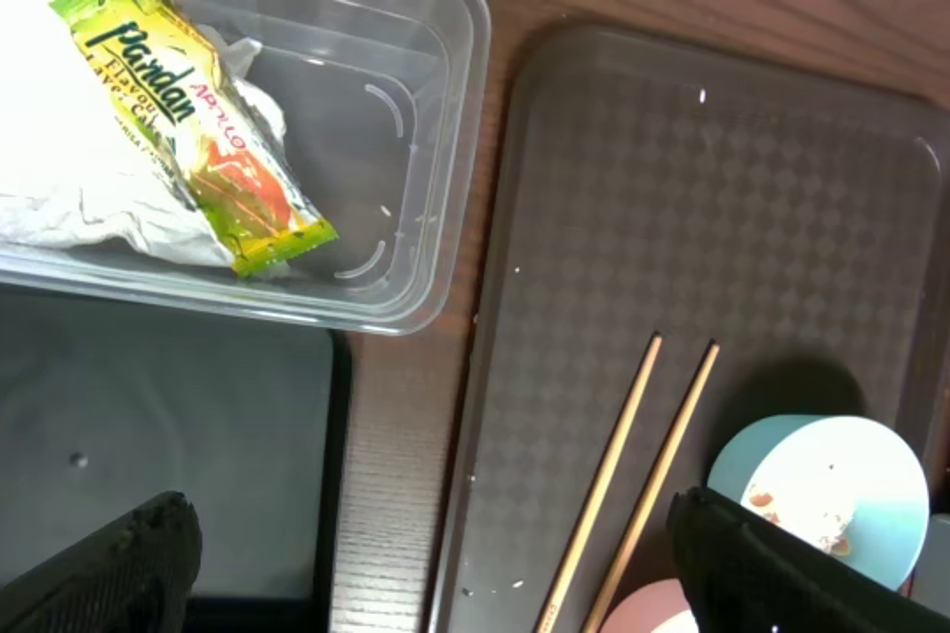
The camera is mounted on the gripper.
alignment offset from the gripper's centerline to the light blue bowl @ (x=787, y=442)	Right 19.9 centimetres and down 12.9 centimetres
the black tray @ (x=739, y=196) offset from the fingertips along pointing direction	25.9 centimetres
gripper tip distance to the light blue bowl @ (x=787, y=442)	29.9 centimetres
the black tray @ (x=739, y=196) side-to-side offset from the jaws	Right 18.1 centimetres
